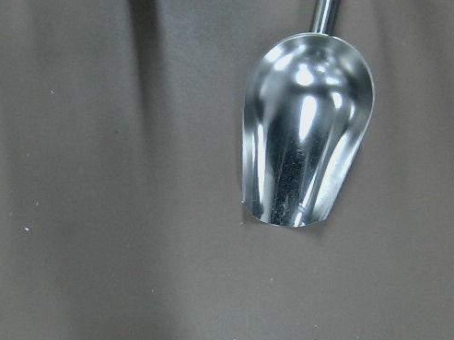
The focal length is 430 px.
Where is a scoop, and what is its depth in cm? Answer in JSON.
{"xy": [309, 92], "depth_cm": 32.3}
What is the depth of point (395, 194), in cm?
35.5
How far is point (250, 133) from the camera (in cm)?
33.6
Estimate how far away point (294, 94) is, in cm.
32.5
